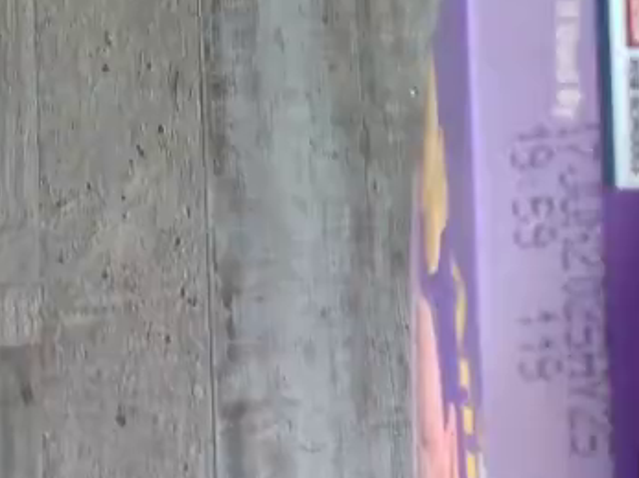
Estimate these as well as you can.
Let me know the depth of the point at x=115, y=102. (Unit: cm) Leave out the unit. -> 38.2
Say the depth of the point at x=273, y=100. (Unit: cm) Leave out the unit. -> 38.1
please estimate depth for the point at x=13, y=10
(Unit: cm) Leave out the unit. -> 38.4
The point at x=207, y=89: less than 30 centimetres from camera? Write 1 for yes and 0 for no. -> 0
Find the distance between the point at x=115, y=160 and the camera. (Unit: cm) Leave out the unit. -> 38.2
